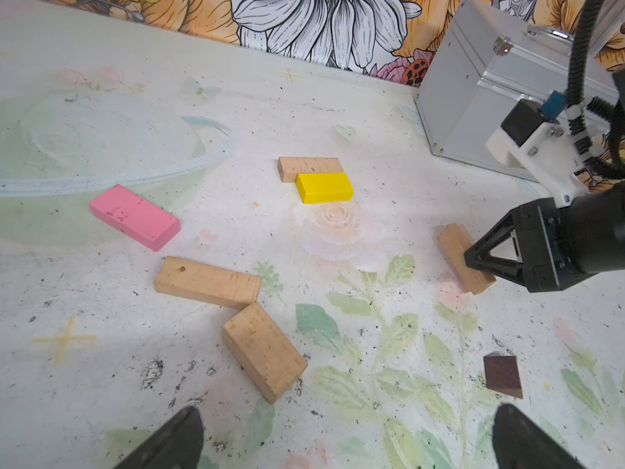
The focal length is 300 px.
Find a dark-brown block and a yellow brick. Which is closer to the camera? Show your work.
Dark-brown block: pixel (501, 366), depth ≈ 28.9 cm
Yellow brick: pixel (320, 186), depth ≈ 33.8 cm
Compare the depths: 28.9 < 33.8
Closer: dark-brown block
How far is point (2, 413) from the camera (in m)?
0.17
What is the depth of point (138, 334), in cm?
21.6
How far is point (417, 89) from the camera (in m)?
0.60
